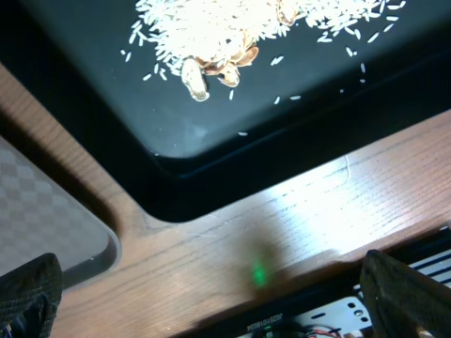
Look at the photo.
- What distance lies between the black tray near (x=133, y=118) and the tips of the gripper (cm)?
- 14.2 cm.
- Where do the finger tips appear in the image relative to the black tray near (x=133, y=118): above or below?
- Below.
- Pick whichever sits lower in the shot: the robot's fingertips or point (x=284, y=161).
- The robot's fingertips.
